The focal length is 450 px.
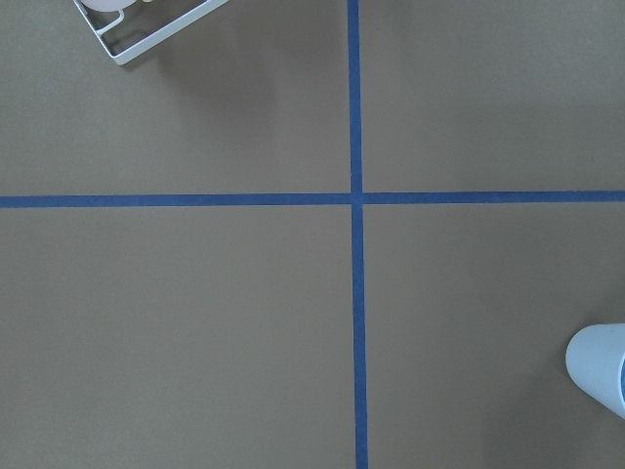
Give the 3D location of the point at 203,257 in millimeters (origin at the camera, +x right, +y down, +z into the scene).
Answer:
(-92, 17, 383)

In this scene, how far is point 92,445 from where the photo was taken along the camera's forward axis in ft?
1.223

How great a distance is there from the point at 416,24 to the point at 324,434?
358 millimetres

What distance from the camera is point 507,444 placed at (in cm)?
37.5

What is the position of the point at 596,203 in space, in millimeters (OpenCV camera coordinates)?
(243, -29, 388)

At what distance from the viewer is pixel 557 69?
396mm

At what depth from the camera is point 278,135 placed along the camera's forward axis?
1.281ft

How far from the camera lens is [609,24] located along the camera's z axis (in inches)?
15.70

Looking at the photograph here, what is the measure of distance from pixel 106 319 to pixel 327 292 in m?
0.186

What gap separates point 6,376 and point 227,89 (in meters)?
0.304

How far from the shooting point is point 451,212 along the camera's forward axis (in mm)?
387

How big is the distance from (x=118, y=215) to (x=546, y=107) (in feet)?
1.243

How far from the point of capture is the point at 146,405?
37.5cm

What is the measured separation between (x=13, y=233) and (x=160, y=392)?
0.184 m

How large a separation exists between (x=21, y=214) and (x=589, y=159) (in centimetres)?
48.8

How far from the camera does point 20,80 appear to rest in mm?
393

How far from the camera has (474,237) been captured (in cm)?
38.6

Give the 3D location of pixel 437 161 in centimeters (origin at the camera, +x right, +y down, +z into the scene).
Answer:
(10.6, -6.5, 39.0)
